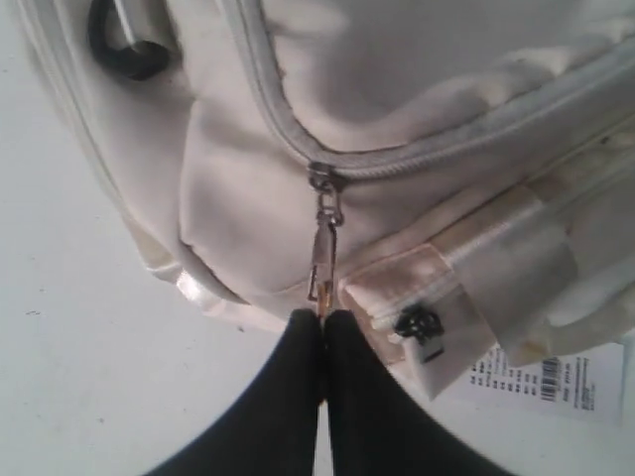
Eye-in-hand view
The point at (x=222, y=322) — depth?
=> 327 millimetres.
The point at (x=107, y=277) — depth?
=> 343 millimetres.
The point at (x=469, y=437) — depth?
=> 283 millimetres.
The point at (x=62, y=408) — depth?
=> 337 millimetres.
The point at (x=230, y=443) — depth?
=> 66 millimetres.
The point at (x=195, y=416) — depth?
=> 327 millimetres.
